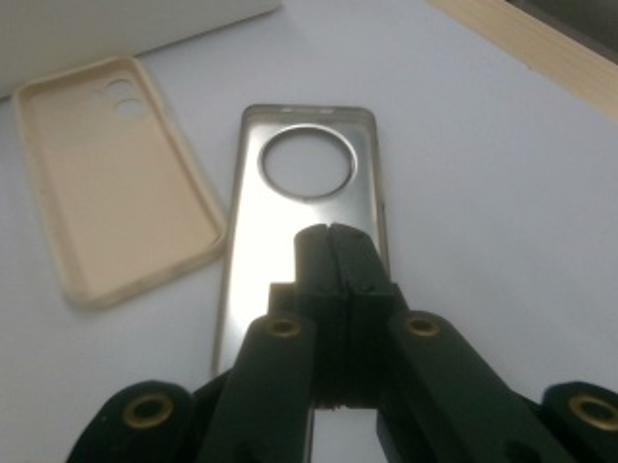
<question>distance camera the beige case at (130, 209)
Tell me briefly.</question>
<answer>I'd estimate 0.224 m.</answer>
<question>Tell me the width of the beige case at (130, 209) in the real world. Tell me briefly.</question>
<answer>I'd estimate 0.084 m.</answer>
